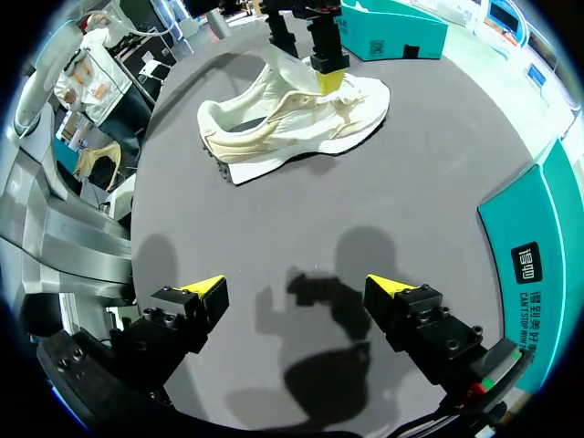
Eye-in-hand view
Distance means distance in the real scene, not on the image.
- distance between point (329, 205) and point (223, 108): 20 centimetres
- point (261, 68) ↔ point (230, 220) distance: 39 centimetres
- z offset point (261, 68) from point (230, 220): 13 centimetres
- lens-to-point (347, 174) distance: 26 centimetres
